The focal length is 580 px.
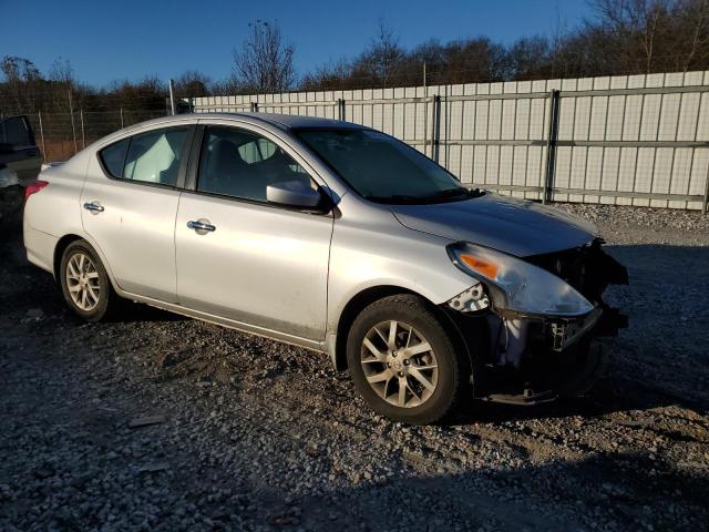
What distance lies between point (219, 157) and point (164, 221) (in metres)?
0.60

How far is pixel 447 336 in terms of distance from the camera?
3.03 metres

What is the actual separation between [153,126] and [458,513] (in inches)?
140

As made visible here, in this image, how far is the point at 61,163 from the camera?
509 cm

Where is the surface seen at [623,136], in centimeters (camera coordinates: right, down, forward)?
(523, -251, 1134)

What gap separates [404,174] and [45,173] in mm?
3195

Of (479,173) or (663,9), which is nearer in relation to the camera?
(479,173)

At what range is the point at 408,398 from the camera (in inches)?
129

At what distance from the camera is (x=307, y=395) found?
145 inches

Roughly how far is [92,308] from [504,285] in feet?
11.5

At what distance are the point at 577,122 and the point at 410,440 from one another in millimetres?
10281

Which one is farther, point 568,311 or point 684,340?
point 684,340

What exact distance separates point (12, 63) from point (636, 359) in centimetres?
3060

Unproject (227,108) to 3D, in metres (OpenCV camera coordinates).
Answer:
(-3.52, -4.39, 16.19)

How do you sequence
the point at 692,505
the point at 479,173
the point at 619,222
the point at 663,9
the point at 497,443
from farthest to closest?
the point at 663,9 → the point at 479,173 → the point at 619,222 → the point at 497,443 → the point at 692,505

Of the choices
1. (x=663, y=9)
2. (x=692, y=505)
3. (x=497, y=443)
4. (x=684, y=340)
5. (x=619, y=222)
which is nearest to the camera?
(x=692, y=505)

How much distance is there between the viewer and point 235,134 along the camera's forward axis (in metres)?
4.09

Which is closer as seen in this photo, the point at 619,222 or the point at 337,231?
the point at 337,231

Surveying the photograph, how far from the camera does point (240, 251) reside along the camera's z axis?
3721 mm

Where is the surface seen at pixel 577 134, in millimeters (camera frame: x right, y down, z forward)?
(4501, -2647, 11750)

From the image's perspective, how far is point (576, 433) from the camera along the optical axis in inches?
126

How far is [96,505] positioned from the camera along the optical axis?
253 centimetres

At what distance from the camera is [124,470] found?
2807 millimetres
